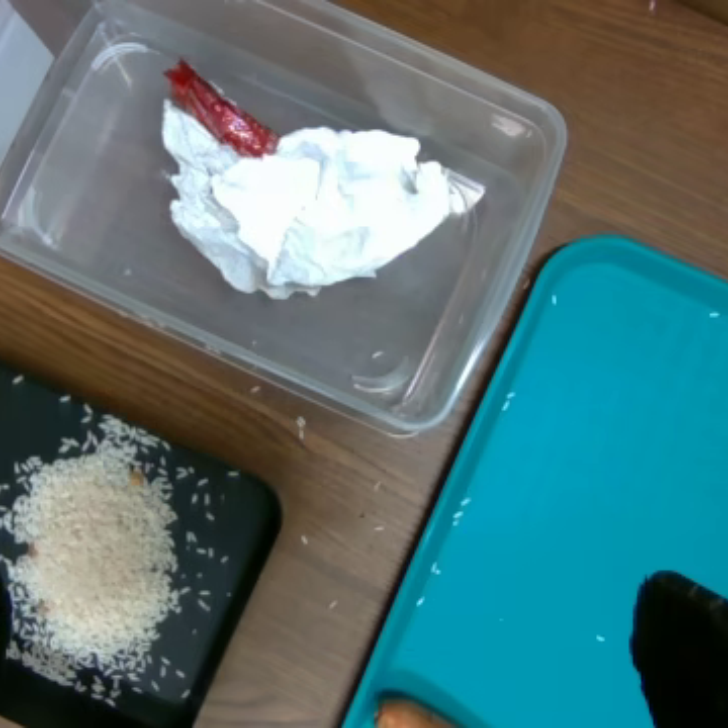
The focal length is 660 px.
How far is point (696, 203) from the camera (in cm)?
43.8
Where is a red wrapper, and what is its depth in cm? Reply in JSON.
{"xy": [233, 128], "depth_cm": 39.2}
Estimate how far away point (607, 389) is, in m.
0.425
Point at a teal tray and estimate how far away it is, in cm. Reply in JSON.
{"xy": [706, 441], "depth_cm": 42.3}
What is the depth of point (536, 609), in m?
0.415
